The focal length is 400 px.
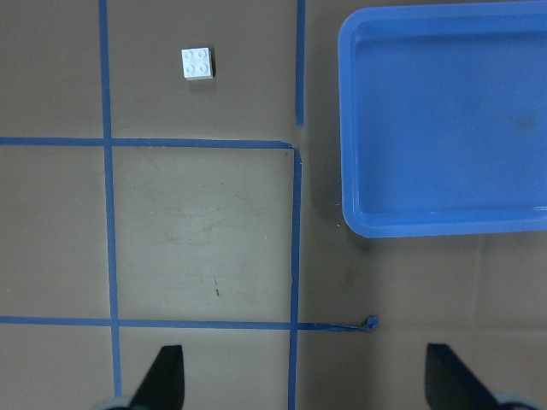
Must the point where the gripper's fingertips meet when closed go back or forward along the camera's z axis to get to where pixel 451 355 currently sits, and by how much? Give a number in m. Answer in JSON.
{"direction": "back", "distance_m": 0.027}

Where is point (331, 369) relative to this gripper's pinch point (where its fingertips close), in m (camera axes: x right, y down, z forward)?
(0.060, 0.161, 0.364)

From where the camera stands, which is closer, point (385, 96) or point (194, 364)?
point (385, 96)

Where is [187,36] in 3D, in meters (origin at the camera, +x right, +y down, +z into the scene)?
(-0.107, -0.201, 0.471)

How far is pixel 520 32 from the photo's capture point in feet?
1.500

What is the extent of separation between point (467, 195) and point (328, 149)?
0.182 meters

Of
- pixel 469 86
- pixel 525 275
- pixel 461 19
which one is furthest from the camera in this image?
pixel 525 275

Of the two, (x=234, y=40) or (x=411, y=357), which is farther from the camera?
(x=411, y=357)

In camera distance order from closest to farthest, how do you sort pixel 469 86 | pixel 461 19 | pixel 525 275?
pixel 461 19
pixel 469 86
pixel 525 275

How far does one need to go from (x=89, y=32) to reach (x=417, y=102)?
0.402 metres

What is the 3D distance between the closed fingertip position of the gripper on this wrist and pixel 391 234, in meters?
0.323

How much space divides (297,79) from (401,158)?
0.159 meters

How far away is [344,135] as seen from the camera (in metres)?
0.435

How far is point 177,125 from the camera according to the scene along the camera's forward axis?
1.591 ft

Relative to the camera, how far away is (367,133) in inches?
18.83

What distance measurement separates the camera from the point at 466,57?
0.467 meters

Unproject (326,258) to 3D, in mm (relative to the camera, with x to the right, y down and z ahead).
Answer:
(63, 69, 504)

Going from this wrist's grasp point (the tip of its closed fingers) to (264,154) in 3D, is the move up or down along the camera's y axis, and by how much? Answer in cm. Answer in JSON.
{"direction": "up", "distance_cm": 12.0}

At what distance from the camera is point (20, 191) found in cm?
49.7

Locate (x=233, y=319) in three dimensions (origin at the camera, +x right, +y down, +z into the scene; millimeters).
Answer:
(-57, 151, 517)

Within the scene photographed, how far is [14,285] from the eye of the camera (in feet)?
1.686

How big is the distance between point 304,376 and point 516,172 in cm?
37.5

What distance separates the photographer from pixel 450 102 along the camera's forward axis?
0.474m

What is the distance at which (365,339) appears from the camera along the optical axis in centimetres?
51.8

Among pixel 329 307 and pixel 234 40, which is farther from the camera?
pixel 329 307

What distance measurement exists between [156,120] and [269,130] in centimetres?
13.9

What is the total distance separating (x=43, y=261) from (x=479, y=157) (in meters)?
0.566
